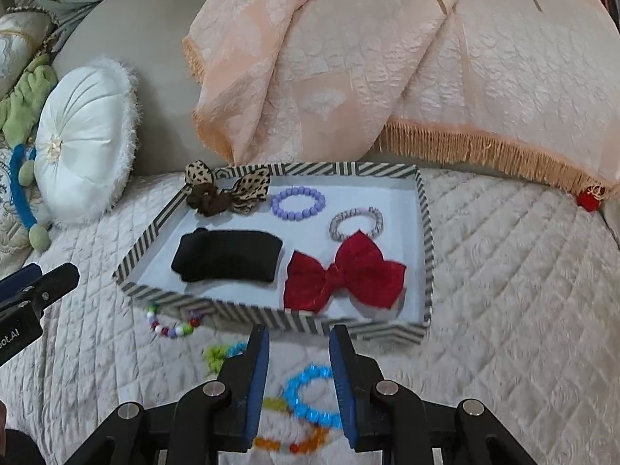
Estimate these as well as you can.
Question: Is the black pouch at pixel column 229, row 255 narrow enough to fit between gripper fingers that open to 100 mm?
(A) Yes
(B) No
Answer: A

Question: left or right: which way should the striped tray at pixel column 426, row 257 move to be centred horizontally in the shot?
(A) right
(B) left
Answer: B

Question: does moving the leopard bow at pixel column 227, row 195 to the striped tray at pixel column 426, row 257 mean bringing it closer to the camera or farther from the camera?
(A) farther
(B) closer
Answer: B

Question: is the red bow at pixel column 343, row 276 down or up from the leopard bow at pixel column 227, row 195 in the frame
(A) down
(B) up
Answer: A

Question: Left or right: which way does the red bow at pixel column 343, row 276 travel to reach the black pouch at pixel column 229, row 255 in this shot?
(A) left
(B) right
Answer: A

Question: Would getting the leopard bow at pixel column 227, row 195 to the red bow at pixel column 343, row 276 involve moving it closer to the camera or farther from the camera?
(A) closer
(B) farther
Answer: A

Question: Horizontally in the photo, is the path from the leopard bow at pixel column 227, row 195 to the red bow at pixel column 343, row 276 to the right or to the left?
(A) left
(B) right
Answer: B

